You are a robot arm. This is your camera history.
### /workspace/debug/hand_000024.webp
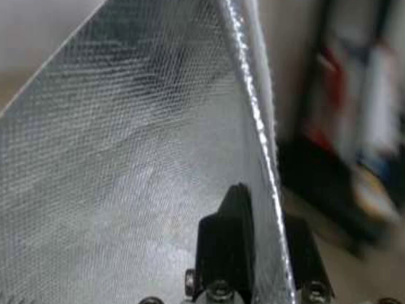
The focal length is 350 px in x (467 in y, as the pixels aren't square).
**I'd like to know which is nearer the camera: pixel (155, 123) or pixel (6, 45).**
pixel (155, 123)

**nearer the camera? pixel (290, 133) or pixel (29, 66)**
pixel (290, 133)

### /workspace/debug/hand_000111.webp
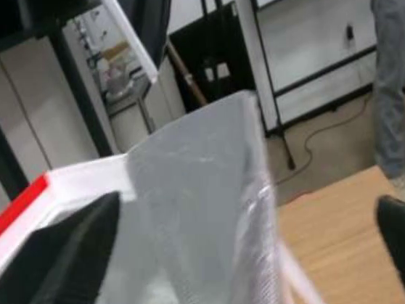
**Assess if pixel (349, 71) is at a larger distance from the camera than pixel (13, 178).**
Yes

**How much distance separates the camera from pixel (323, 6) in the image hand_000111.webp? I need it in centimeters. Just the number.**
250.0

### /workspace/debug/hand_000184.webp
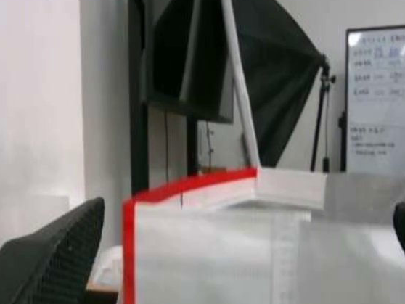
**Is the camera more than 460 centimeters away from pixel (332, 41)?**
No

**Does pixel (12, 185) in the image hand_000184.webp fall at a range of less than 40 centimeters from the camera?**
No

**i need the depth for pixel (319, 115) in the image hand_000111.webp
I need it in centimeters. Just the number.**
276.0

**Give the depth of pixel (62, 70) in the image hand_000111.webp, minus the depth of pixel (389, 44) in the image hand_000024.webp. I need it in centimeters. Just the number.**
37.3

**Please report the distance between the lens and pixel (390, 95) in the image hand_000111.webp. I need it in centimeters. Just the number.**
159.3

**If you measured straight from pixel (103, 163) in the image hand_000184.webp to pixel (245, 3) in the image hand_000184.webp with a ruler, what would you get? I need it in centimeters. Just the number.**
76.2

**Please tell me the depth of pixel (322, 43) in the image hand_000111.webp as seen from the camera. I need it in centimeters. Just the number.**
257.9

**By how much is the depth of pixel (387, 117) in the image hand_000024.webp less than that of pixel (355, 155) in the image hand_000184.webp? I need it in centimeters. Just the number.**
134.5

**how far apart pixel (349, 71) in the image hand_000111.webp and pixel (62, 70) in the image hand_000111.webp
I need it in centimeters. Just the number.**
208.4

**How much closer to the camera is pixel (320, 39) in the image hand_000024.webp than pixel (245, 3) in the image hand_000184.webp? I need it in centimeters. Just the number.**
34.7

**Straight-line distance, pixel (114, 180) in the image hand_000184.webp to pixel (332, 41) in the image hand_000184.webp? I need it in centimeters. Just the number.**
196.8

